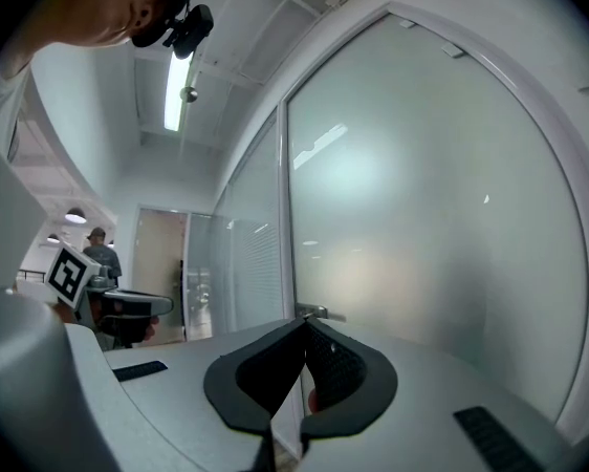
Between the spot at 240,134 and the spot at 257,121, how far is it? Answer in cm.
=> 59.3
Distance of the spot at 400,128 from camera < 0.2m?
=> No
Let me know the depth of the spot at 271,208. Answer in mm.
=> 815
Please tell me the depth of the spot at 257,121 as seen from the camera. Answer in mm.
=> 1218
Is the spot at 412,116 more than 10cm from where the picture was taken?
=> Yes
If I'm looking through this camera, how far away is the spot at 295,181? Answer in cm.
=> 72.7
